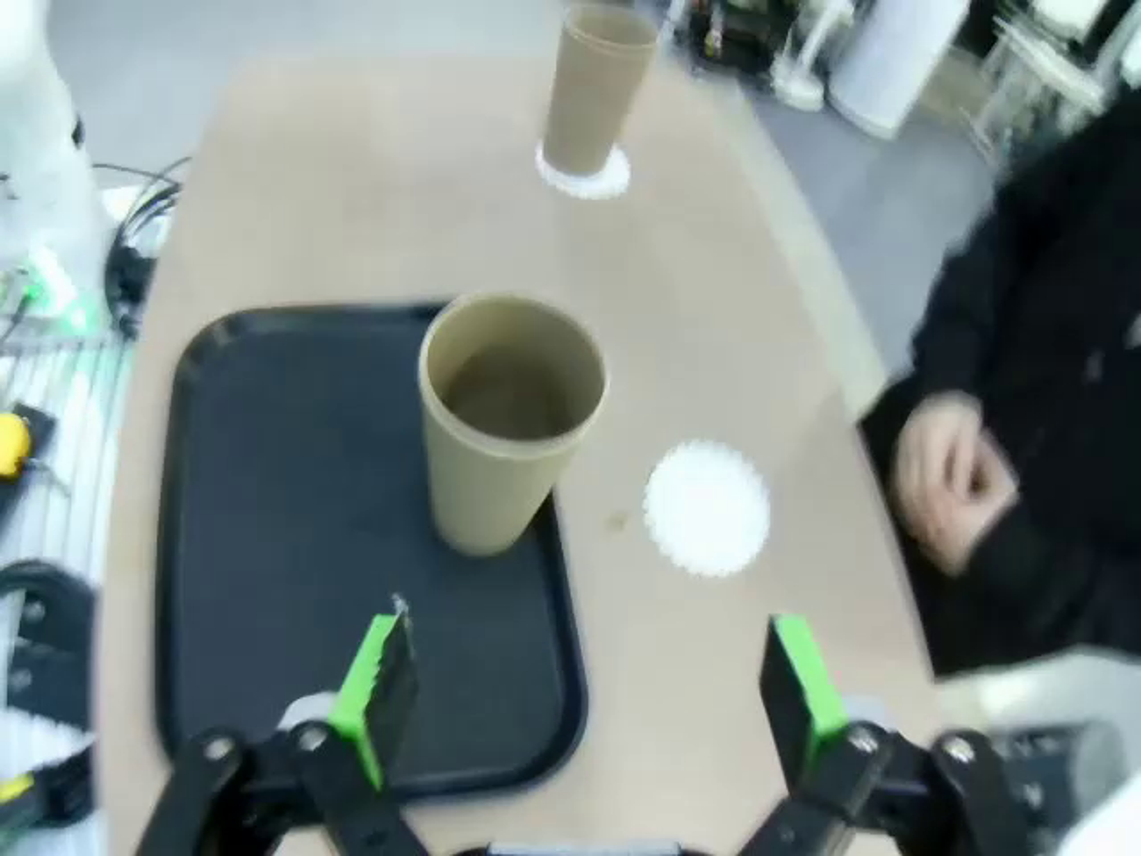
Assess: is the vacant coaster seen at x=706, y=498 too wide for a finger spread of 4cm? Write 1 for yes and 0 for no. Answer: 1
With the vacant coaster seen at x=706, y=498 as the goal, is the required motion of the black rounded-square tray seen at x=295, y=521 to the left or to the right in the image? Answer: Right.
